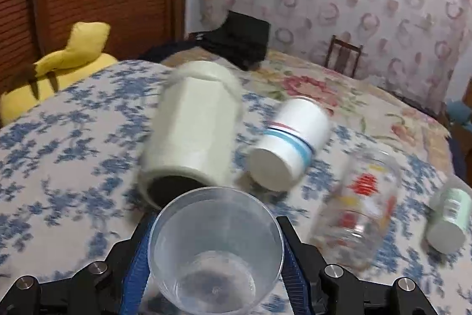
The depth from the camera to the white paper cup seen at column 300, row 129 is 23.2 cm.
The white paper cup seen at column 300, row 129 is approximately 5.2 cm in width.
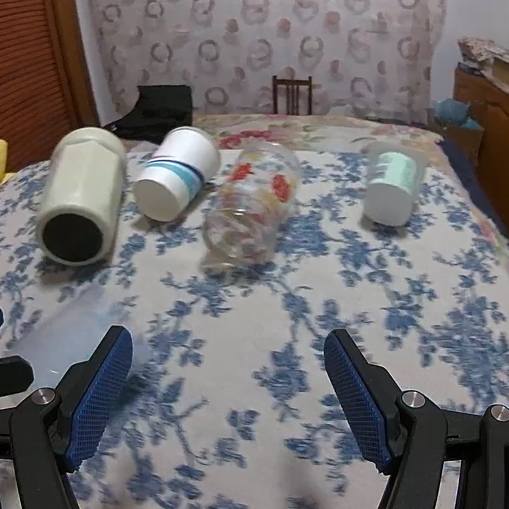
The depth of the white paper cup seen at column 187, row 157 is 30.6 cm.
